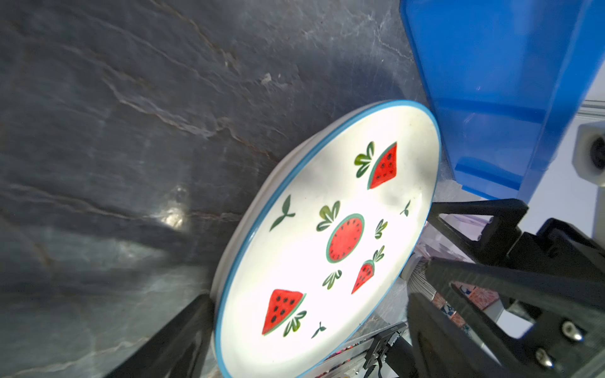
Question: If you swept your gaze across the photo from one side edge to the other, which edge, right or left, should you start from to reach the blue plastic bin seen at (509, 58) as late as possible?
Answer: Left.

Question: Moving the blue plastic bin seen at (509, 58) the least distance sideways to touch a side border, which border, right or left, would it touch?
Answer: Right.

